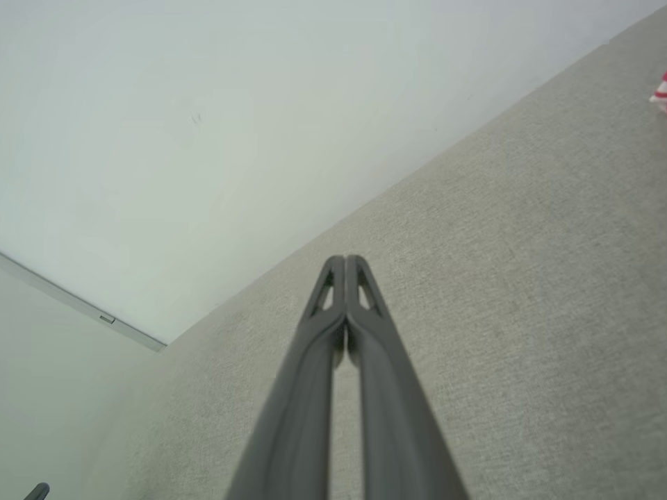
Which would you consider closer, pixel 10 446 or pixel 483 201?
pixel 483 201

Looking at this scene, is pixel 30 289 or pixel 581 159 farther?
pixel 30 289

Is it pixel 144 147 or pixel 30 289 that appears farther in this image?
pixel 30 289

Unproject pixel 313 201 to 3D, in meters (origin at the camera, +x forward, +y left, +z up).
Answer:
(0.684, 0.040, 0.099)

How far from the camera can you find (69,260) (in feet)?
2.787

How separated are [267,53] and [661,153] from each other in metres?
0.515

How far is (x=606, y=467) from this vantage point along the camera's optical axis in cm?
14.4

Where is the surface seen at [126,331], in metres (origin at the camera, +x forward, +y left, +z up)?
(0.991, 0.600, -0.237)

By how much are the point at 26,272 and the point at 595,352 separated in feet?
3.833

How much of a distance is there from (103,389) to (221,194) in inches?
24.70

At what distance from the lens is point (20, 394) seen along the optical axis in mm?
748

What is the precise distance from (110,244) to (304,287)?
2.051 feet

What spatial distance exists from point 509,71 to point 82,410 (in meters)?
1.153

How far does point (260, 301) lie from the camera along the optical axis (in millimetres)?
504

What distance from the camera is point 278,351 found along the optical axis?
14.46 inches

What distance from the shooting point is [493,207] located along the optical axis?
0.937 ft

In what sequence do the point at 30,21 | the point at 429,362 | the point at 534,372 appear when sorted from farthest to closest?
the point at 30,21
the point at 429,362
the point at 534,372

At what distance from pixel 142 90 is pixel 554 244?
658 mm

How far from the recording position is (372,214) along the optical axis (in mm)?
445

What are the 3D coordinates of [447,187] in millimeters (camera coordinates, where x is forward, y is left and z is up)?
(359, -122, 67)

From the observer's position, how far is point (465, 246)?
0.913 ft

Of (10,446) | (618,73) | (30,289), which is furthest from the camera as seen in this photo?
(30,289)

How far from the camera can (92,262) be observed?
849mm
